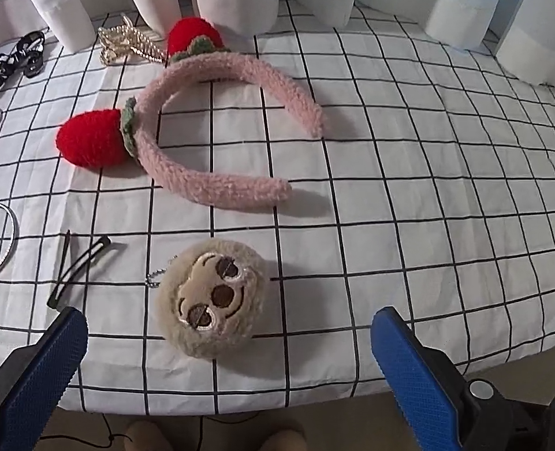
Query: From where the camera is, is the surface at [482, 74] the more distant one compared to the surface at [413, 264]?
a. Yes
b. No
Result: a
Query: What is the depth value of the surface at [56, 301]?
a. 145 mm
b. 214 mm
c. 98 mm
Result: b
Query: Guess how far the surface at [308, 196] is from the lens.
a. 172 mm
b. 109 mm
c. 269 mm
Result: c
